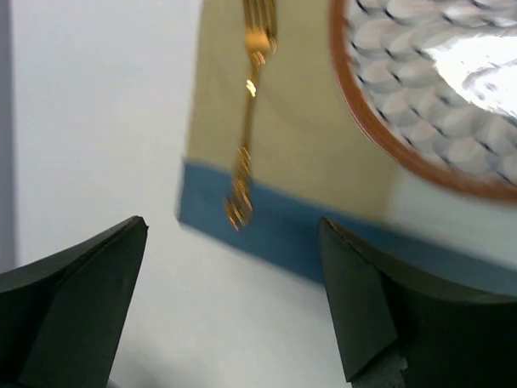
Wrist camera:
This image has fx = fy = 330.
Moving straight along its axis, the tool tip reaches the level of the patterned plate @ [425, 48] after 0.105 m.
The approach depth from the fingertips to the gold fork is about 0.181 m.
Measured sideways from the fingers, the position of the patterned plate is 0.111 m right.
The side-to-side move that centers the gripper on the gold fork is 0.015 m right.
